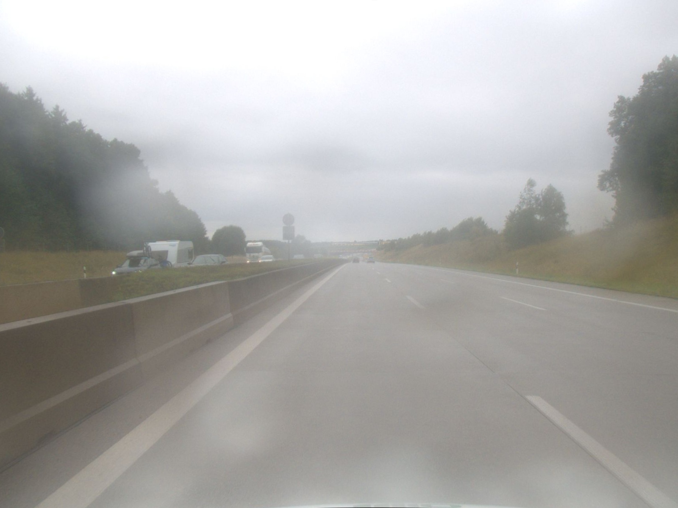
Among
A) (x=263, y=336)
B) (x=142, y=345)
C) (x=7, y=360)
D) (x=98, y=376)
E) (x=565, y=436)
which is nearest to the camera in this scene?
(x=7, y=360)

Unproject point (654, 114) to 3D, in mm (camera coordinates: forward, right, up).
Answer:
(72568, 34218, 14460)

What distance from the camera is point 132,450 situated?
5.46 m

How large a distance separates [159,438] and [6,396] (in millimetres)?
1227

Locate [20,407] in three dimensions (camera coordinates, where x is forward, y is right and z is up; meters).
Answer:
(5.16, -2.35, -1.07)

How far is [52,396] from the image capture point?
575 cm

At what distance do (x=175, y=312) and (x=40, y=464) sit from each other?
4.47 metres

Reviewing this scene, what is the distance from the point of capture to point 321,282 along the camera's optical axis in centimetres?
3498

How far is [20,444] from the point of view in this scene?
498cm

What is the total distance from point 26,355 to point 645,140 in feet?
235

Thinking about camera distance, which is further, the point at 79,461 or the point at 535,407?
the point at 535,407

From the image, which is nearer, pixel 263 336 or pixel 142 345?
pixel 142 345

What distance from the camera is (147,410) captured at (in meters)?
6.79

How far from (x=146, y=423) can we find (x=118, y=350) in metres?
1.22

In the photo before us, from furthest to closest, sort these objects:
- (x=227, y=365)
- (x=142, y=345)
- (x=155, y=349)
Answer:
(x=227, y=365) → (x=155, y=349) → (x=142, y=345)

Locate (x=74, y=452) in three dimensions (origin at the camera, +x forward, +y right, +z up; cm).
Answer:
(535, -202, -145)

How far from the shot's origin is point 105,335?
7.01 metres

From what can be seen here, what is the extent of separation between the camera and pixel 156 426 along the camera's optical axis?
20.5 ft

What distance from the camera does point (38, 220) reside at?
8030cm

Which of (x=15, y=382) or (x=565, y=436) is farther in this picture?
(x=565, y=436)

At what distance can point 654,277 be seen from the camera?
35.1 metres

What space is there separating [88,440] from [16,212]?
3170 inches

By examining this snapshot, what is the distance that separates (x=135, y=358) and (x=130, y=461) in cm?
287
